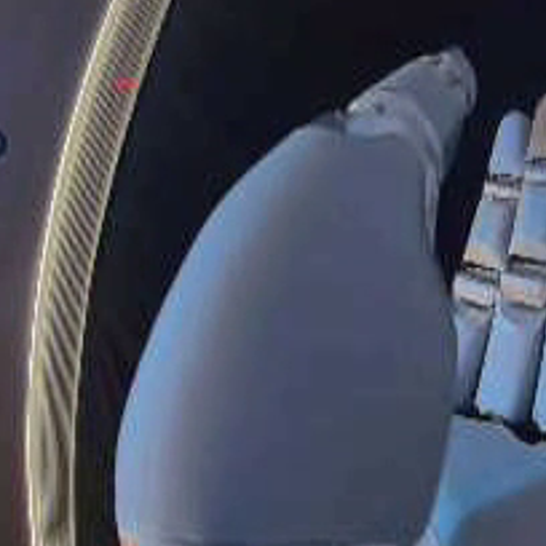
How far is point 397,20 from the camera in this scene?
635mm

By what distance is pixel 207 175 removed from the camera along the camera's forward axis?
2.985ft

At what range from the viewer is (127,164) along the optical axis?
116.4cm

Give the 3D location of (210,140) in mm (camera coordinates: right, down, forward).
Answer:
(-167, -259, 922)

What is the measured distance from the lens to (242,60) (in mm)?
891

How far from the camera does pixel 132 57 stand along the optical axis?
1.19 meters

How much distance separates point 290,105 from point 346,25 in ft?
0.62

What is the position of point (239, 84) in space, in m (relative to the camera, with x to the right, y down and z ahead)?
(-0.099, -0.367, 0.883)

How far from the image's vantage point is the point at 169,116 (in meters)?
1.05

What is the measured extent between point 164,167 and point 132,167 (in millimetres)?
181

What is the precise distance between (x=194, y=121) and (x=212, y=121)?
0.259 ft

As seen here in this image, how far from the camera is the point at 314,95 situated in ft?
2.42

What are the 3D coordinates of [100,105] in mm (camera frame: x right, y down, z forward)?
(-619, -421, 1188)

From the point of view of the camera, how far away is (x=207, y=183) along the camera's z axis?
0.91 metres

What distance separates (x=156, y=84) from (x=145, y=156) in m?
0.20

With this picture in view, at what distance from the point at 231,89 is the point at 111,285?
605mm

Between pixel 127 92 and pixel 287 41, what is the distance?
672mm

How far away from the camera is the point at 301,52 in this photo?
0.78m
